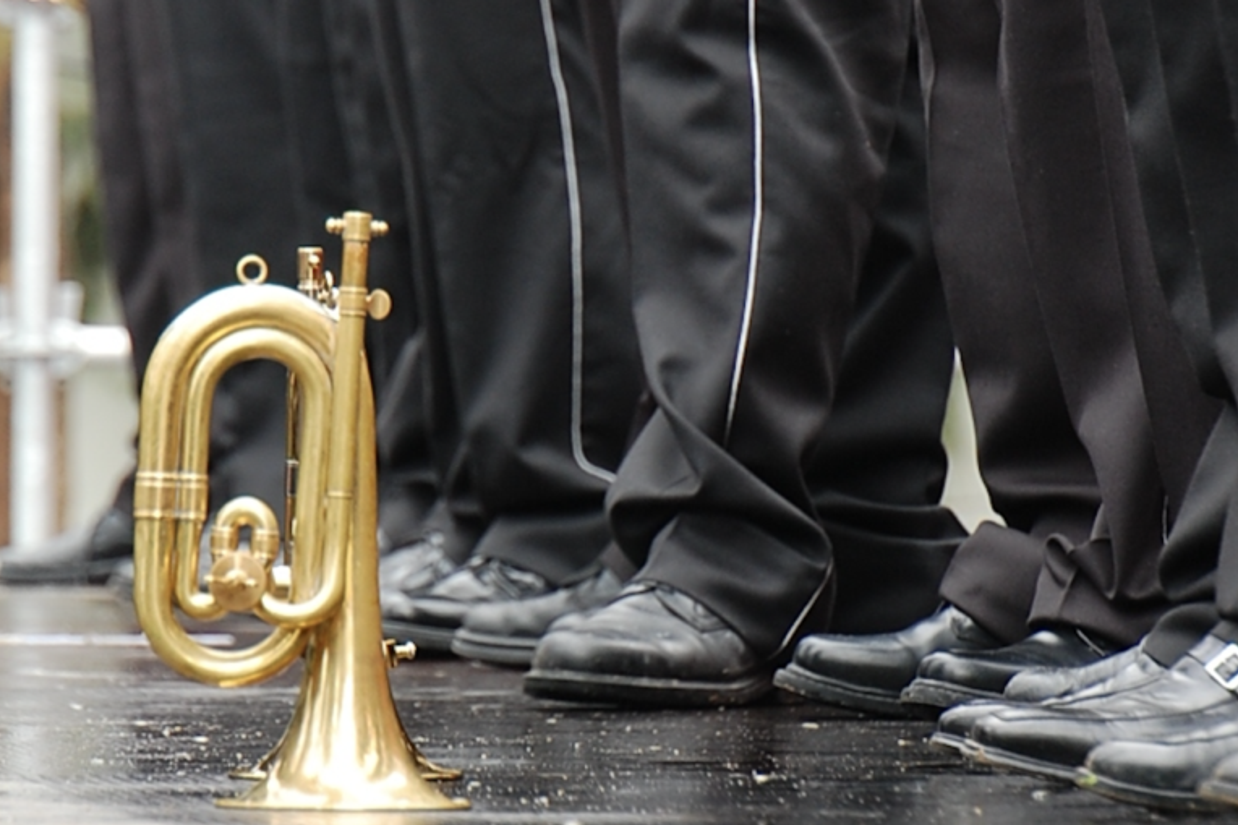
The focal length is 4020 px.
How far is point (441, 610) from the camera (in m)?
3.529
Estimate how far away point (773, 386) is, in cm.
307.5
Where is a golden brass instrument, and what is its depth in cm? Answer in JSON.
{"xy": [310, 542], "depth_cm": 233.7}
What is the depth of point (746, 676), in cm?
301.4
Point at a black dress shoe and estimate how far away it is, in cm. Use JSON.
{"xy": [1127, 710], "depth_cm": 245.7}
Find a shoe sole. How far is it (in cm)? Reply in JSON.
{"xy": [642, 691], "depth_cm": 292.5}
